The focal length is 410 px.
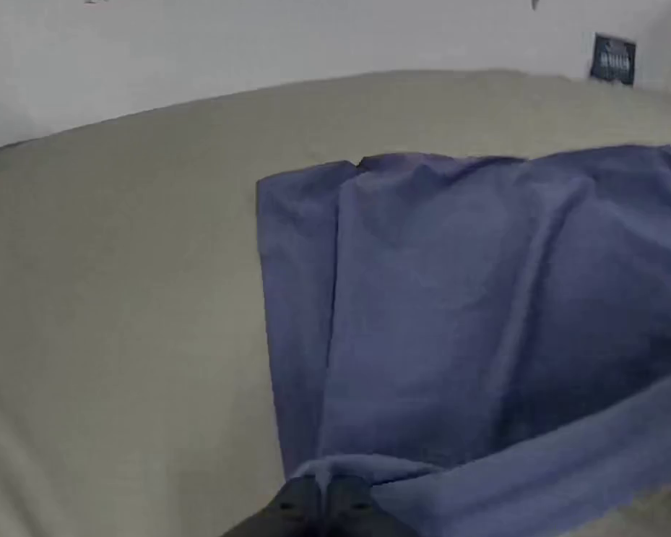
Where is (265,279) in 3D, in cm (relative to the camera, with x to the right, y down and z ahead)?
(-5.6, 0.8, 32.2)

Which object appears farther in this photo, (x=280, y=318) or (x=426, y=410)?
(x=280, y=318)

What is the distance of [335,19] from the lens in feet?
2.54

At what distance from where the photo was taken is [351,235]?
0.33 m

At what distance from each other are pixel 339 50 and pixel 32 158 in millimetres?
666

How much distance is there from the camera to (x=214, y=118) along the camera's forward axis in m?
0.65

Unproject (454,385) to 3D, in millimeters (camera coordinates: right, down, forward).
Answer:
(73, 71, 237)

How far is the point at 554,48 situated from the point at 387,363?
1.04 metres

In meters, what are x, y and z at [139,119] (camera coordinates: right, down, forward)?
(-0.385, -0.304, 0.727)

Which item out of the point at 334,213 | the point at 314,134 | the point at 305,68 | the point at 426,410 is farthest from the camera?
the point at 305,68

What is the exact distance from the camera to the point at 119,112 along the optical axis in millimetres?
795

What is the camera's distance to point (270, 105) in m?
0.68

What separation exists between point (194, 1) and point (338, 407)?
831 mm

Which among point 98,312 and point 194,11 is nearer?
point 98,312

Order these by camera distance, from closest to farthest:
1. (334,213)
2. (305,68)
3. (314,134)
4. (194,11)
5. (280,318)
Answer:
1. (280,318)
2. (334,213)
3. (314,134)
4. (194,11)
5. (305,68)

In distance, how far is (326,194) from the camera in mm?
382

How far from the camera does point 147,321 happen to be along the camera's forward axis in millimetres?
297

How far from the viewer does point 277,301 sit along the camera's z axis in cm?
30.3

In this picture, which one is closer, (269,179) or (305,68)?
(269,179)

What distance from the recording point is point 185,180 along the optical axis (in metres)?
0.47

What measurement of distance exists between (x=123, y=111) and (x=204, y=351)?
0.77m

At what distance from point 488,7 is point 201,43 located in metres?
0.64

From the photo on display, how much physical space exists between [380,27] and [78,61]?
2.140 feet
